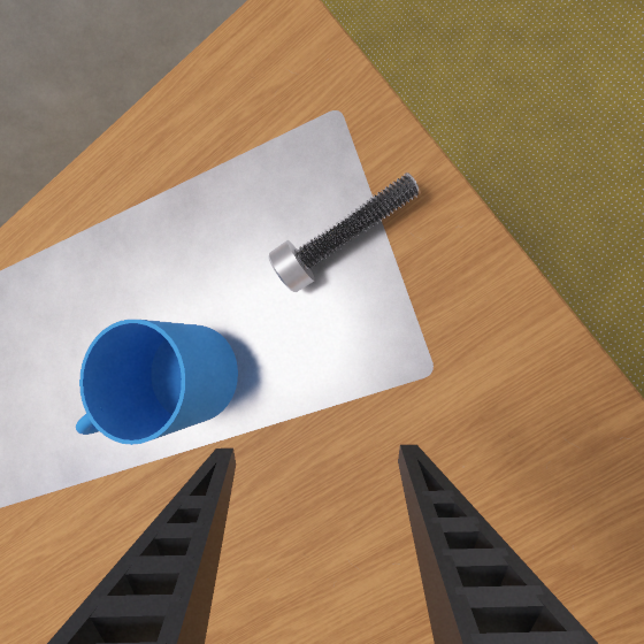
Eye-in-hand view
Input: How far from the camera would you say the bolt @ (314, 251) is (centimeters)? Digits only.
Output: 29.3
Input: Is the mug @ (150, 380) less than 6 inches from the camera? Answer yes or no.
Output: No
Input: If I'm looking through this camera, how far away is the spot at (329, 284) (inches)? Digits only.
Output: 12.4
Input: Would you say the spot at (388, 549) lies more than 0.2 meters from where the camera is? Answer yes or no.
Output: Yes
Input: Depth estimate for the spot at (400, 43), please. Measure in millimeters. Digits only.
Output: 932
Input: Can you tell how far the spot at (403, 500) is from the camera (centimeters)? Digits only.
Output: 29.2
